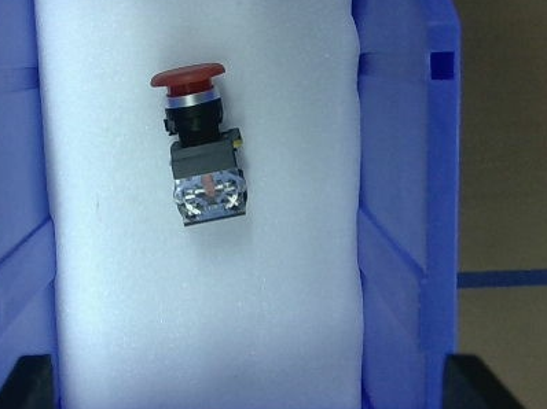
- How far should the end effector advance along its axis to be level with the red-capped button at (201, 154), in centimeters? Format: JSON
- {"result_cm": 16.1}
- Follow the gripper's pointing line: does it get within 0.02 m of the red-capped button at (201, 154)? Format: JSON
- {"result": false}
